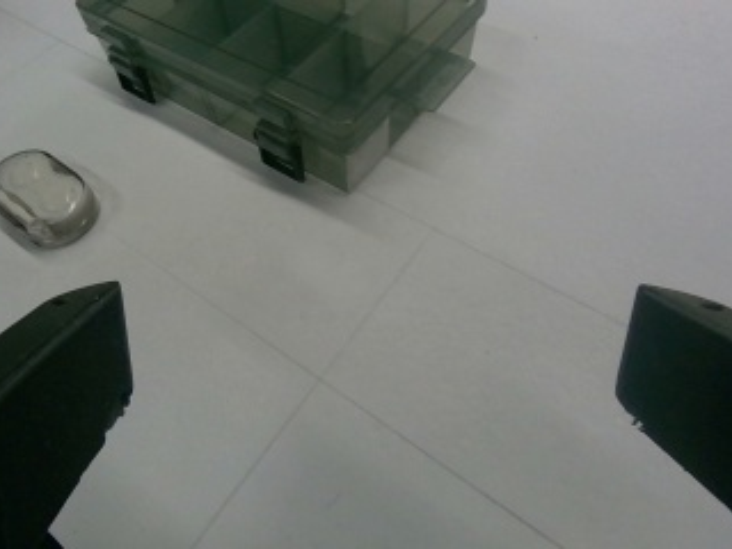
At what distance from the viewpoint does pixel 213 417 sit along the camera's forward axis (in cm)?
20.3

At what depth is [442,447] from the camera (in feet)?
0.645

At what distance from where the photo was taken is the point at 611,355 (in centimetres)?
21.5

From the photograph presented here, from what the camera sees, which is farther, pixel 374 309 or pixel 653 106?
pixel 653 106

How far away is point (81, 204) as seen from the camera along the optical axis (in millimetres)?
242

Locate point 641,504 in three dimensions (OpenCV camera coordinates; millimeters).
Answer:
(99, 83, 187)

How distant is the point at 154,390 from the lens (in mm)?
209

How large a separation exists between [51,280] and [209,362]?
9.9 centimetres

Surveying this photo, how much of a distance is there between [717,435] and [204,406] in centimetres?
17.8

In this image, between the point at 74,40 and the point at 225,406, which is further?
the point at 74,40

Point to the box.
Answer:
(300,62)

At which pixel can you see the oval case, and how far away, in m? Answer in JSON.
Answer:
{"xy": [42, 197], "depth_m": 0.242}

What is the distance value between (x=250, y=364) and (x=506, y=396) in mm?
108

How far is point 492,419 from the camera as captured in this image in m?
0.202

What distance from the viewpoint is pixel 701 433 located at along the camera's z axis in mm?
81

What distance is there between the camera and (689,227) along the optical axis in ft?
0.805

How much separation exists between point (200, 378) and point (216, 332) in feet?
0.072

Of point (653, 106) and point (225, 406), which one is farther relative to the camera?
point (653, 106)

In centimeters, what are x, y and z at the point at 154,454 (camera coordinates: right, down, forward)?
(-8.6, 7.3, 19.6)
